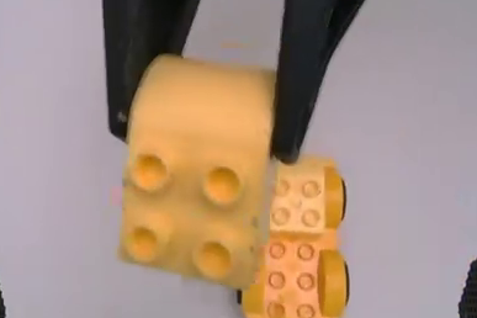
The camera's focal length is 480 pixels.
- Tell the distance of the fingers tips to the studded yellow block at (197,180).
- That's about 2 cm.
